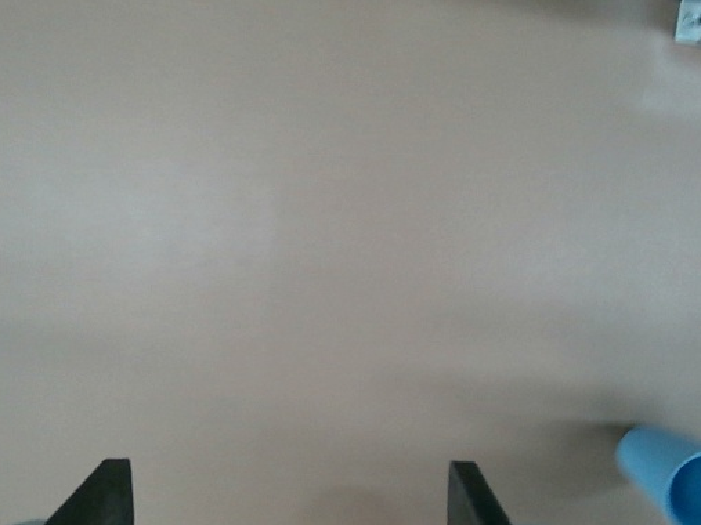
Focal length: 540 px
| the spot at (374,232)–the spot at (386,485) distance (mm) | 264 |
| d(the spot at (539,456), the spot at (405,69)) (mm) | 419 |
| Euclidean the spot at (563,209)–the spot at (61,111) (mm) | 526 |
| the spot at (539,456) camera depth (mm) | 553 |
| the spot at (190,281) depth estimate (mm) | 551 |
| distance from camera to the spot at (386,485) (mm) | 552 |
